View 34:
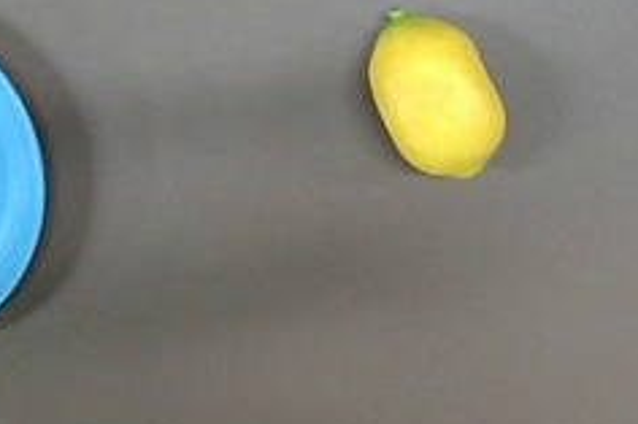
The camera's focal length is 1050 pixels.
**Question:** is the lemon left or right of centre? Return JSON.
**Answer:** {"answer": "right"}

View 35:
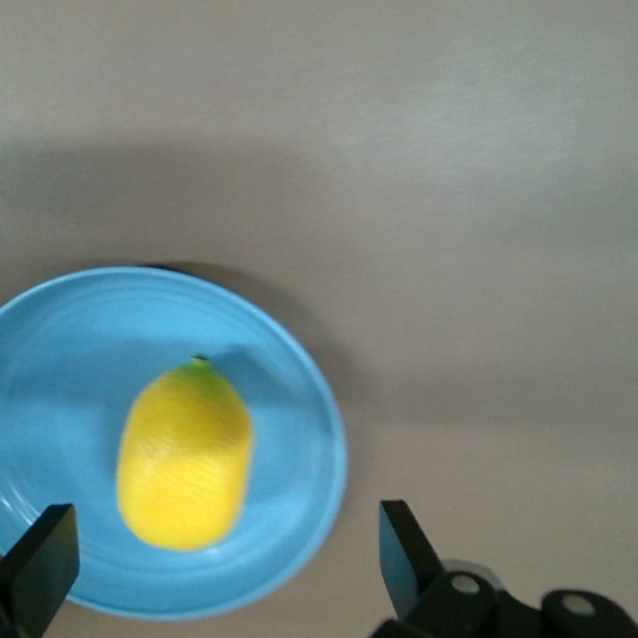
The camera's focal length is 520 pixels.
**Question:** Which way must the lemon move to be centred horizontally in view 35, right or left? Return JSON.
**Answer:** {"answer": "right"}

